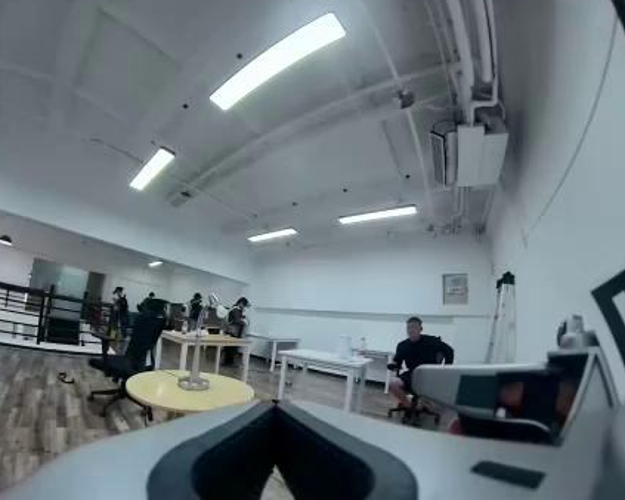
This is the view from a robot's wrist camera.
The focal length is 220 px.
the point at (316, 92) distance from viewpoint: 2.48 meters
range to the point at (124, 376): 1.33 meters
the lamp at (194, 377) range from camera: 0.82 meters
